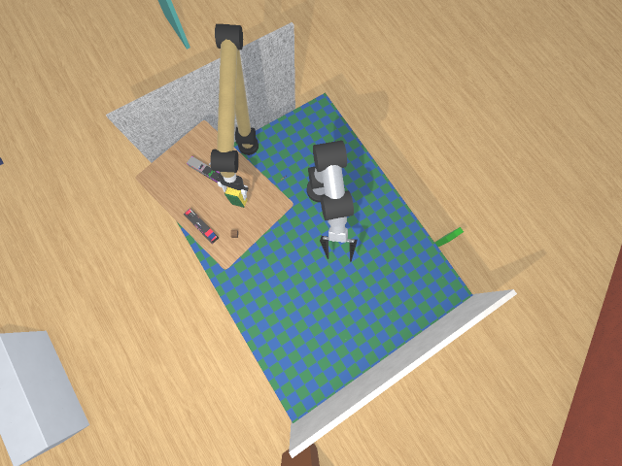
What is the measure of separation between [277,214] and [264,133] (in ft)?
1.390

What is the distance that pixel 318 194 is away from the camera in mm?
1594

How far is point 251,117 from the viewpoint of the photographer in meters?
2.162

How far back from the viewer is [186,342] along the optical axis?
214.3cm

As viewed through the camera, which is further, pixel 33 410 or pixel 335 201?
pixel 33 410

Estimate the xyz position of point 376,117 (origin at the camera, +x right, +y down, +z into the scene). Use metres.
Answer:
(0.491, -0.862, 2.562)

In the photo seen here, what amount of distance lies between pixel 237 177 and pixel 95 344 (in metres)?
1.615

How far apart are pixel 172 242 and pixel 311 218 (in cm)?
115.9

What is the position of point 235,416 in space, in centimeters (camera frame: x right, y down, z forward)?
(-45.2, 110.6, 205.4)

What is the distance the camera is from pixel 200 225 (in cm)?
154.1

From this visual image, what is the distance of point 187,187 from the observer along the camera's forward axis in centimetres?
161.8

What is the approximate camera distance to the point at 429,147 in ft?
8.271

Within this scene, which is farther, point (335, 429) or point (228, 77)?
point (335, 429)

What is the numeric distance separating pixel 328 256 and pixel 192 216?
2.116ft

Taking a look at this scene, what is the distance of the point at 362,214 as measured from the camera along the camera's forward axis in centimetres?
162.0

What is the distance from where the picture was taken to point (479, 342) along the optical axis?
7.241ft

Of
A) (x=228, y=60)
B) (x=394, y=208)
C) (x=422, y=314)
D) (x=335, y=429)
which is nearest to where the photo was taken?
(x=228, y=60)

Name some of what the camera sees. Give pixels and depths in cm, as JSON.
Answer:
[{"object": "box", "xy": [201, 225], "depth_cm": 154.1}]
